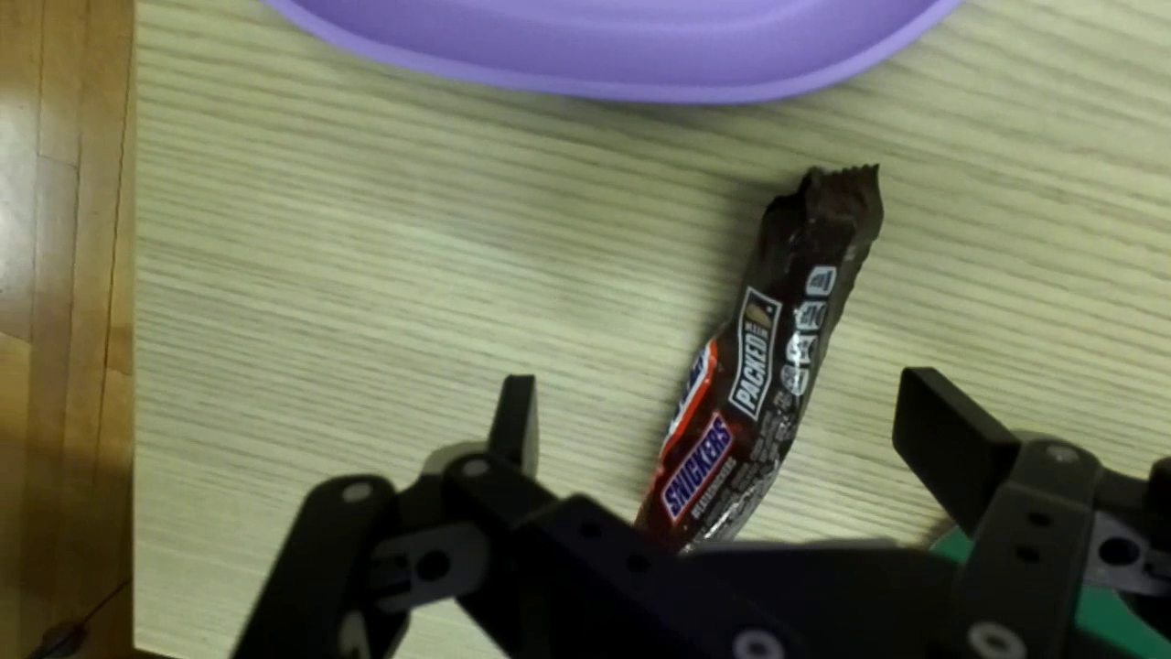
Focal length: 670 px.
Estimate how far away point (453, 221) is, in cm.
18.7
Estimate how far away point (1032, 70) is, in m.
0.16
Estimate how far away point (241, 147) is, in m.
0.18
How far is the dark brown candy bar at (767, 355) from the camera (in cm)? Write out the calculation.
True size ≈ 2.8 cm
Edge pixels: (715, 334), (816, 375)
Size in the image = sqrt((816 - 715)^2 + (375 - 334)^2) = 109 px
Depth = focal length * true size / size in the image = 670 * 2.8 / 109 = 17.2 cm
